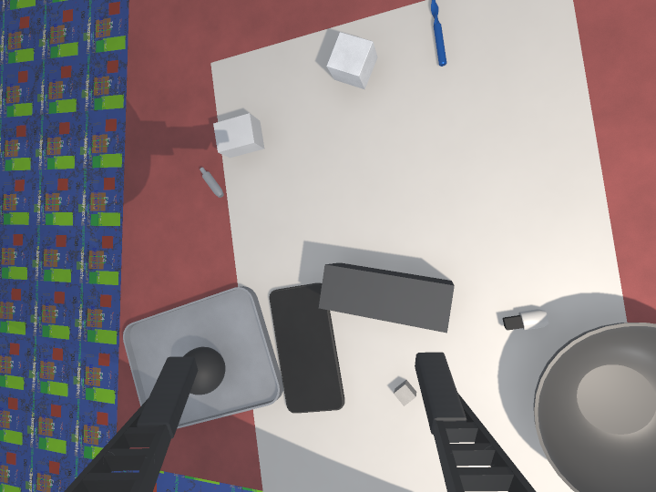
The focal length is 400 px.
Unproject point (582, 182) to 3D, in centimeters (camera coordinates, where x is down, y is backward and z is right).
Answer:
(-6.6, -41.6, 26.4)

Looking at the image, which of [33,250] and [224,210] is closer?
[224,210]

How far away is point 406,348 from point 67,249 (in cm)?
181.4

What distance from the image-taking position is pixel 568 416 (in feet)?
1.348

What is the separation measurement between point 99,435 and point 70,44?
1725 mm

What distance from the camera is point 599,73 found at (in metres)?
0.414

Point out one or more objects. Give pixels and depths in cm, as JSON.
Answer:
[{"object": "cube", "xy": [404, 393], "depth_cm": 44.3}, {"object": "ball", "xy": [207, 370], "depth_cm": 47.0}, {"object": "block", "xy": [387, 295], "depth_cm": 39.9}, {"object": "plug", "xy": [527, 320], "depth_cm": 41.2}, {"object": "bowl", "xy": [601, 409], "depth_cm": 40.6}, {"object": "phone", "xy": [306, 350], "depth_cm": 48.3}]

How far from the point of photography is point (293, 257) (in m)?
0.498

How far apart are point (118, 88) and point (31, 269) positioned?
0.911m

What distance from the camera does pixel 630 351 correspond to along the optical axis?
1.297 ft

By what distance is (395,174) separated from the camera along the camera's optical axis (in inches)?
18.35

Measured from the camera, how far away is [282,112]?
50.4cm

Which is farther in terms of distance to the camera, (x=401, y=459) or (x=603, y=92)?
(x=401, y=459)

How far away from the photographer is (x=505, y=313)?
0.434m

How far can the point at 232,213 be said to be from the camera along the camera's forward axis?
0.520 m

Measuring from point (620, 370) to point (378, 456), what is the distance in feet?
0.893

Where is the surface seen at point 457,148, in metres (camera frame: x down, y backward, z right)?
(-0.110, -0.449, 0.145)

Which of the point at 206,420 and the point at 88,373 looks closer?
the point at 206,420
